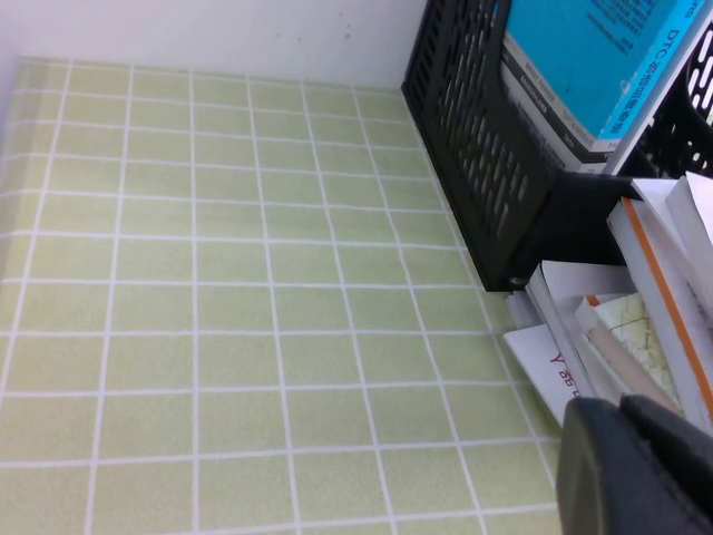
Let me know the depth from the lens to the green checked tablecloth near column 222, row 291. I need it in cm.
39.2 centimeters
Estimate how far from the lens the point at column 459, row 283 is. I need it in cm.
43.9 centimeters
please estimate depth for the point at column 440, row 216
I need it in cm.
47.8 centimeters
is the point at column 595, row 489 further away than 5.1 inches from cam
no
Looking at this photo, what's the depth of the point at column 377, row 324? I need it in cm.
40.2 centimeters
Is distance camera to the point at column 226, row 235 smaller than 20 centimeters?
no
